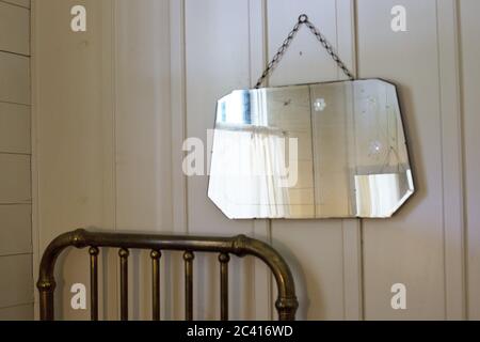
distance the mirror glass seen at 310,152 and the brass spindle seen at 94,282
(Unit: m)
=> 0.81 m
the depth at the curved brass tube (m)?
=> 2.23 m
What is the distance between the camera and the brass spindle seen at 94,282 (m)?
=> 2.35 m
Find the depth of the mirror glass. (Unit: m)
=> 2.16 m
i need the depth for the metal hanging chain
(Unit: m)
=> 2.22 m
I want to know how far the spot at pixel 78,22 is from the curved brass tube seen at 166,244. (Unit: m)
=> 0.84 m
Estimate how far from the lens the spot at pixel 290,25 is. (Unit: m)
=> 2.22 m
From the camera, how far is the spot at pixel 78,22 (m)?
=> 2.50 m
